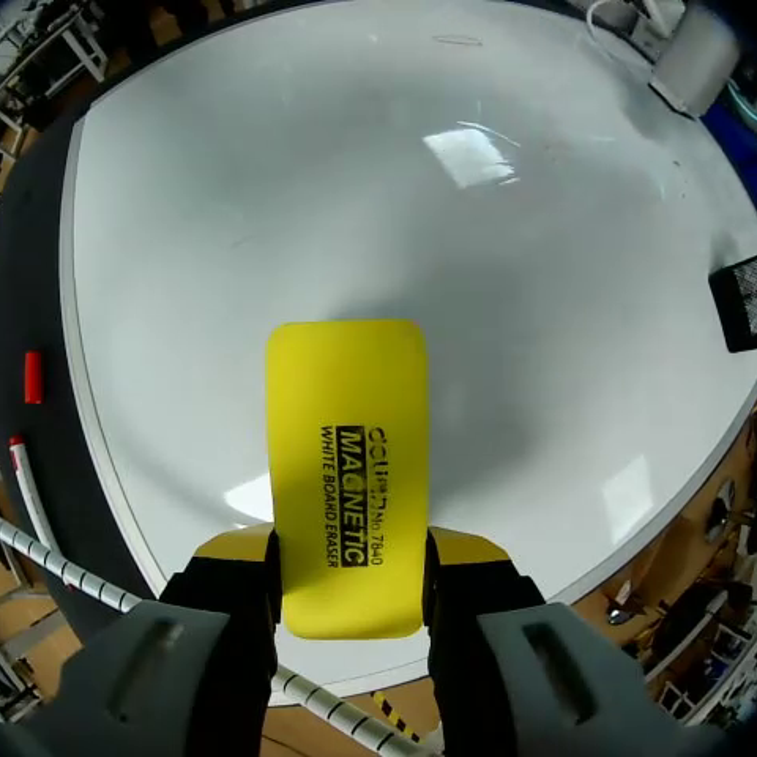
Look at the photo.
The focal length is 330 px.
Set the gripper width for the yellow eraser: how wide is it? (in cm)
4.3
